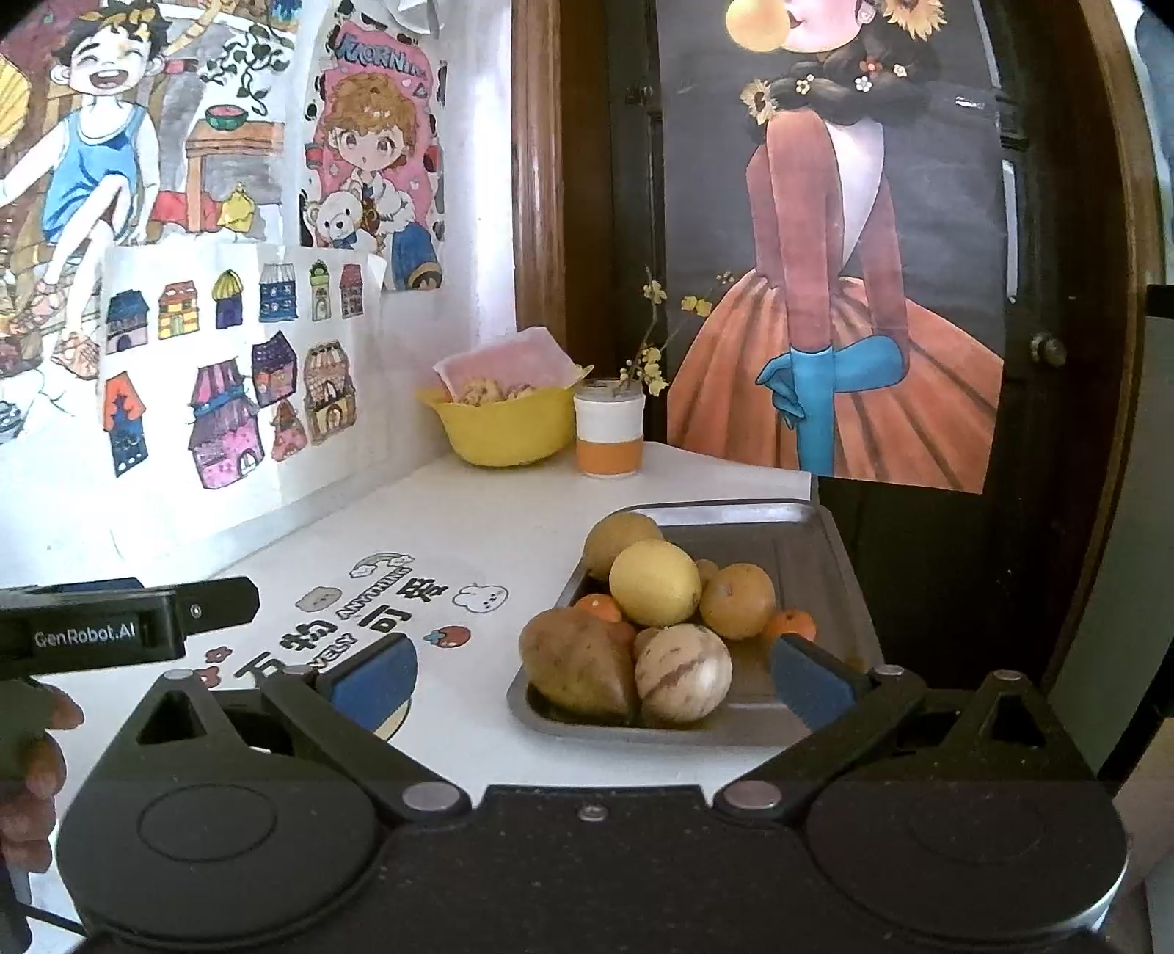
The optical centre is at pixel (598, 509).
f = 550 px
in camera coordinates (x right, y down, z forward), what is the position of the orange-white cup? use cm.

(1.8, -10.7, 61.2)

